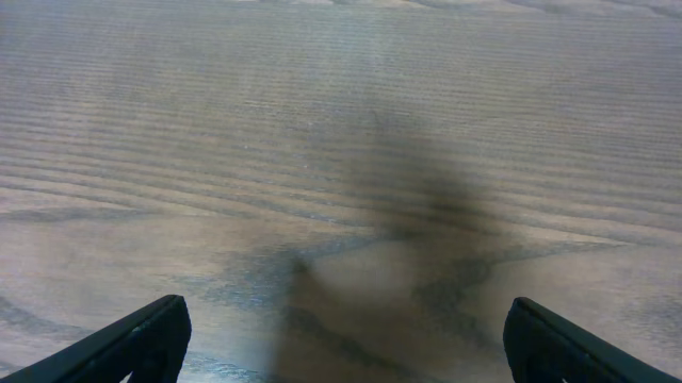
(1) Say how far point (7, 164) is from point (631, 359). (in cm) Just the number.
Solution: 29.9
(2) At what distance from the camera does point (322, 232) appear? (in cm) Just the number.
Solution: 18.6
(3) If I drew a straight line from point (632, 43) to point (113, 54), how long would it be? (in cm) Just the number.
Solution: 36.8
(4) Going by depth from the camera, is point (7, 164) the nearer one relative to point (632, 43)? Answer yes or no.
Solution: Yes.
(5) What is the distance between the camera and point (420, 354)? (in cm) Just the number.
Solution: 16.0
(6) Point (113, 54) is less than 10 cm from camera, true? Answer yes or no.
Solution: No.
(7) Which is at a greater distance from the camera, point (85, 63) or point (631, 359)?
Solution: point (85, 63)
